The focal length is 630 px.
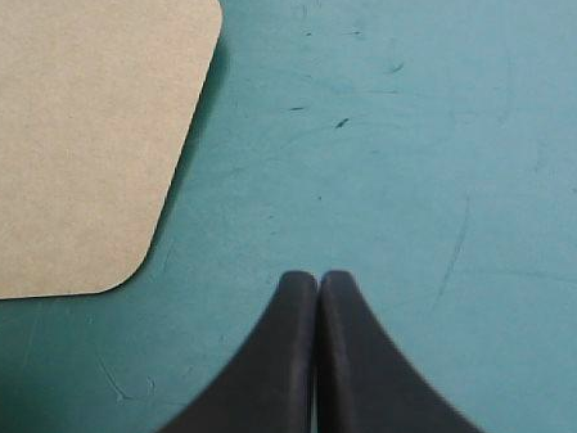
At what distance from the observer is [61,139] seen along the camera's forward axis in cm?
23.9

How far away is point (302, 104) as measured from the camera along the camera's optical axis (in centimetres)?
24.3

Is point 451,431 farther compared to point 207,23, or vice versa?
point 207,23

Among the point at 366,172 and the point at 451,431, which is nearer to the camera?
the point at 451,431

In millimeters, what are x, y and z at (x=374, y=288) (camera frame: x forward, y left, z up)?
(223, -30, -25)

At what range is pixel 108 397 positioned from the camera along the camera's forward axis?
8.49 inches

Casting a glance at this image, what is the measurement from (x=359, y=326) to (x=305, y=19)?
0.603 feet

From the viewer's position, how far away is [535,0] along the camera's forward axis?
10.03 inches

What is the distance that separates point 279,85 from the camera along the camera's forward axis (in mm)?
245

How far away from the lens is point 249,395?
0.08m

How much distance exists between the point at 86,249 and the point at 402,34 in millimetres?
146

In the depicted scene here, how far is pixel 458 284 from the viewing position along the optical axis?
0.729 feet

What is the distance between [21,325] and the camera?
0.22 metres

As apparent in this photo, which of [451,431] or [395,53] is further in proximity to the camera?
[395,53]

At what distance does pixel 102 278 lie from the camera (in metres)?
0.22

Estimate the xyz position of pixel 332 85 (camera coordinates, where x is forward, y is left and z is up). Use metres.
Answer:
(0.245, -0.017, 0.051)

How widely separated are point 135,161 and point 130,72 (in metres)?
0.04

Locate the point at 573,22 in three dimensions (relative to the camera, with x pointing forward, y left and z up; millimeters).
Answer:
(251, -117, 79)

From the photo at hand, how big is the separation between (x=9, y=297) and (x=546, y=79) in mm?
212

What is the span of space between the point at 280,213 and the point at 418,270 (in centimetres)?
5.3

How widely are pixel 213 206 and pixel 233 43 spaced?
6.9 cm
